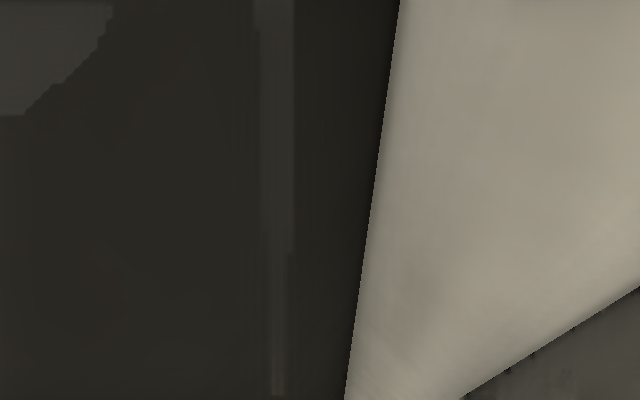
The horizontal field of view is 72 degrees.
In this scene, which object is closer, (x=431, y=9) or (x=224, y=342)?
(x=431, y=9)

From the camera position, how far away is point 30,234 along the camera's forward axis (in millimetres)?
94

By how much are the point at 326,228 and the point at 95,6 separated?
0.557 ft

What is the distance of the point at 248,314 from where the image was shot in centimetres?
22.1

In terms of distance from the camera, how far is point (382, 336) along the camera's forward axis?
43.7 cm

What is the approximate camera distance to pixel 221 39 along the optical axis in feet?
0.339

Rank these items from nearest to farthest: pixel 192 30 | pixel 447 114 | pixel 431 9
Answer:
1. pixel 192 30
2. pixel 431 9
3. pixel 447 114

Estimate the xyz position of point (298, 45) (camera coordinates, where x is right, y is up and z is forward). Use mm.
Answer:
(-6, 44, 126)

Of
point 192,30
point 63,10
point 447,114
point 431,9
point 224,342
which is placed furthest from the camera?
point 224,342

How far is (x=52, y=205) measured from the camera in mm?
94

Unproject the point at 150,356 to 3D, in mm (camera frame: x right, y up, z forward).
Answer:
(-64, -59, 168)

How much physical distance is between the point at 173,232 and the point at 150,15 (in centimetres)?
6.6

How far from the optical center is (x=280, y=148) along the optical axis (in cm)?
15.2

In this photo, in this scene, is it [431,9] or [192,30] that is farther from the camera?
[431,9]

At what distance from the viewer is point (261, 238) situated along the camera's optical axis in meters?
0.181

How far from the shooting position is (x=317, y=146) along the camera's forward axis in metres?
0.172

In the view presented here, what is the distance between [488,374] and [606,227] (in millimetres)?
196

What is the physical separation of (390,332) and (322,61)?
0.324 m

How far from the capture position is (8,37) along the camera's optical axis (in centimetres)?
7.0

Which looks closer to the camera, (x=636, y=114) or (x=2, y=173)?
(x=2, y=173)

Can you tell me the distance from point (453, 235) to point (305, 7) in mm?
149

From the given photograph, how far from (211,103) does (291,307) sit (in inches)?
7.10

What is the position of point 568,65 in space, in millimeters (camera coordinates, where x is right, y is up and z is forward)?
(72, 39, 128)
